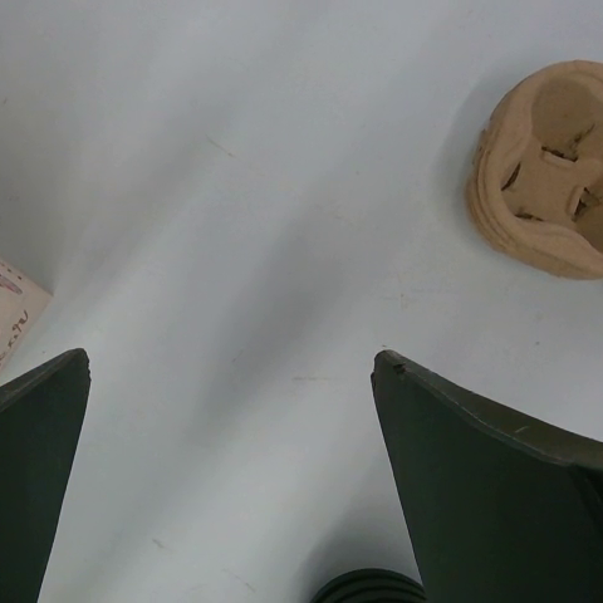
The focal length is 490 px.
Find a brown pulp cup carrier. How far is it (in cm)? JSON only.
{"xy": [549, 179], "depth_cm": 29.2}
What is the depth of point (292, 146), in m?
0.316
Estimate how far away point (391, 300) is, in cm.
31.1
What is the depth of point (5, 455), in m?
0.096
